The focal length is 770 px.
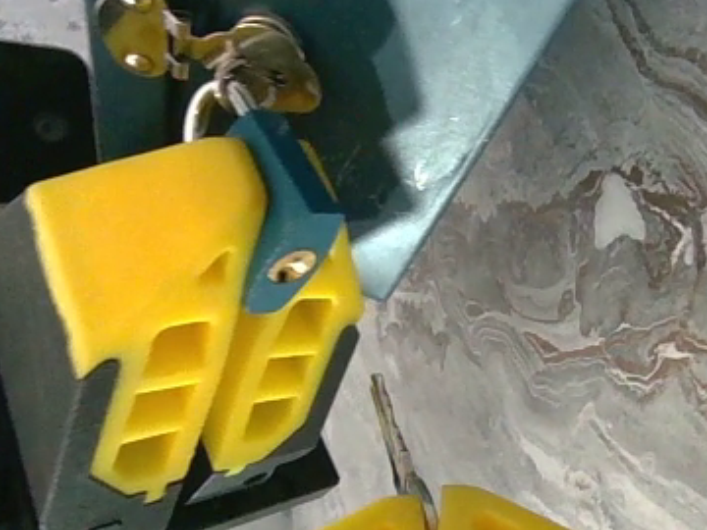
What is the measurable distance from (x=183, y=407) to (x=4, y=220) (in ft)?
0.145

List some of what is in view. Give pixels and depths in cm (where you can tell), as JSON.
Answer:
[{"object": "brass hasp", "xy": [262, 71], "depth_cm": 13.3}, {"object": "small bluish padlock", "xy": [279, 220], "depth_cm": 11.9}, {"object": "thin pale key", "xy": [395, 440]}]

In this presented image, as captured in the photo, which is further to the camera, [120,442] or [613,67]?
[613,67]

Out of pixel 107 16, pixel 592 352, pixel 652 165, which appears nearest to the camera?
pixel 107 16

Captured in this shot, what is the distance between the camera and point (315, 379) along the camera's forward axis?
15.6cm

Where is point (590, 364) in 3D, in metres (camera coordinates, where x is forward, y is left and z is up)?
(0.191, -0.060, -0.025)

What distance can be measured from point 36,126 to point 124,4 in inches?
2.53

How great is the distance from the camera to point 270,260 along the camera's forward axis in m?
0.121

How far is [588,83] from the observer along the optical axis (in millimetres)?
190

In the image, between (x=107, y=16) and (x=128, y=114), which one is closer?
(x=107, y=16)

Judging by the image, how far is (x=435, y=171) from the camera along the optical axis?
5.87 inches

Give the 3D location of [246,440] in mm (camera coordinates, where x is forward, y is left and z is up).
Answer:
(153, 21, -34)

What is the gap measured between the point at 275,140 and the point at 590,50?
0.103 metres

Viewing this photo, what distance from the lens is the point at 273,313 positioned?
0.436 feet

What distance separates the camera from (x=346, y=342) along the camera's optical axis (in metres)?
0.156

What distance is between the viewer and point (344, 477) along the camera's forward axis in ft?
1.550

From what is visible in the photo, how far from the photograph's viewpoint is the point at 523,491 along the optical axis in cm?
23.0

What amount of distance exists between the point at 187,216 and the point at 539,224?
0.416ft
